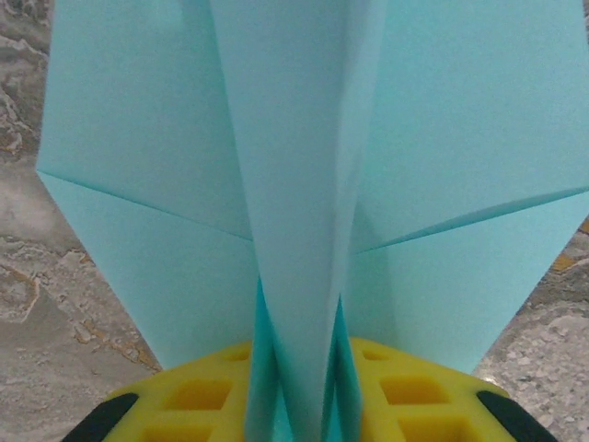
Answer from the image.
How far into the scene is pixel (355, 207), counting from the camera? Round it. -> About 8cm
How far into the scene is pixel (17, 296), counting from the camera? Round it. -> About 9cm
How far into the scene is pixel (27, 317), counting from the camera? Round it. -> About 9cm
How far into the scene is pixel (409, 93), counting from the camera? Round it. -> About 7cm
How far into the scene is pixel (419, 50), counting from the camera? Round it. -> About 7cm
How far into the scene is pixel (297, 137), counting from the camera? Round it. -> About 7cm
